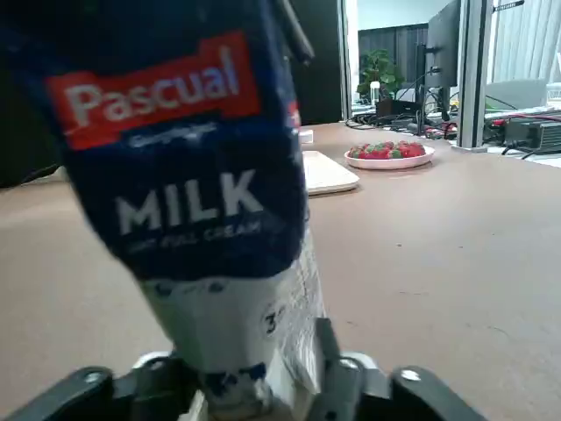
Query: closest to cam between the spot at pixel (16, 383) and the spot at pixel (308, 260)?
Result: spot at pixel (308, 260)
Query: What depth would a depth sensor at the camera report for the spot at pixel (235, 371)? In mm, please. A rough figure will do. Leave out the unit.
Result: 99
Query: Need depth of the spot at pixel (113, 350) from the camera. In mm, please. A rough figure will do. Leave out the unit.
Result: 230
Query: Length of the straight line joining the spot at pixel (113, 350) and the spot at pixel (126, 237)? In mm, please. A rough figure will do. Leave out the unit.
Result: 199
